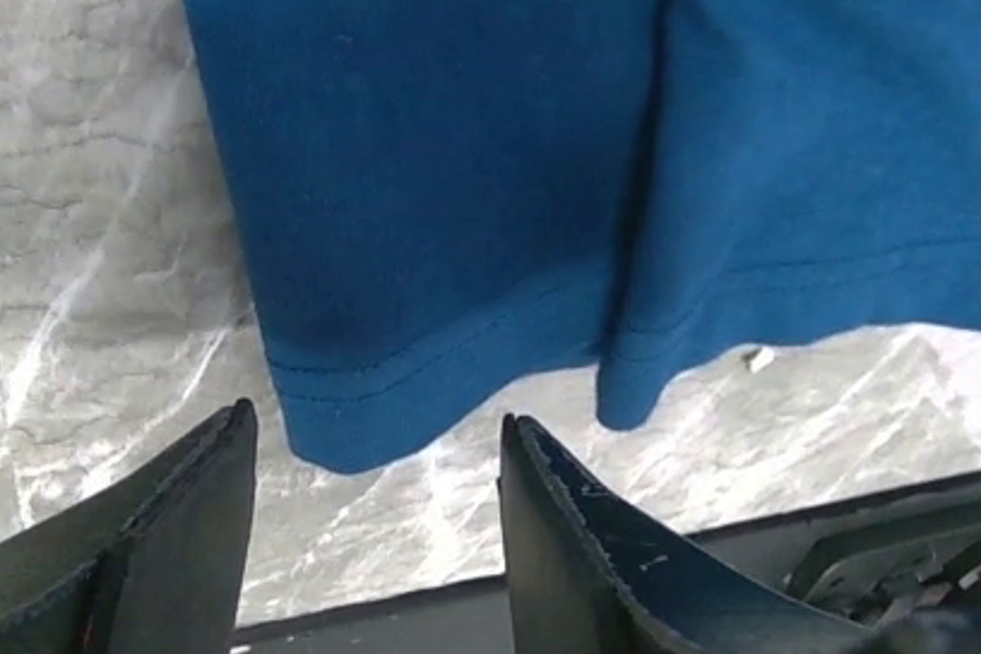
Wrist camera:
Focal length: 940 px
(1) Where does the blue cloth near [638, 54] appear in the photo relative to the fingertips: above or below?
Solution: above
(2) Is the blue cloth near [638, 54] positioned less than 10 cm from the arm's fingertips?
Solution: yes
